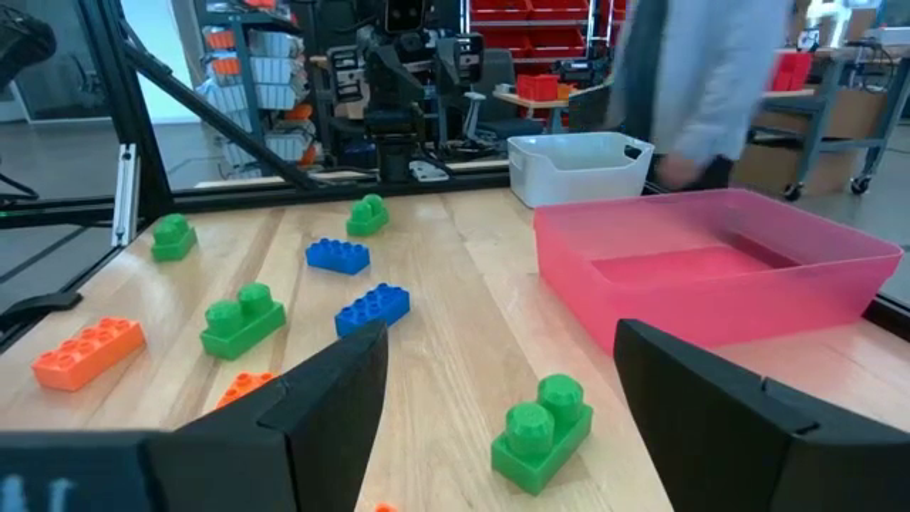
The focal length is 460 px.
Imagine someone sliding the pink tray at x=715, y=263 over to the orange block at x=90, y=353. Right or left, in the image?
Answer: Left
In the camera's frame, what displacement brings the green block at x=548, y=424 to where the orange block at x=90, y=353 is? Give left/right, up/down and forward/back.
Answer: 12.3 inches to the left, then 0.7 inches up, then 3.7 inches forward
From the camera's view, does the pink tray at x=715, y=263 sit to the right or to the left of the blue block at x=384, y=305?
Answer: Right
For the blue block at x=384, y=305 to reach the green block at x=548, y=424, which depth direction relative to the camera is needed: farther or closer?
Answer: Closer
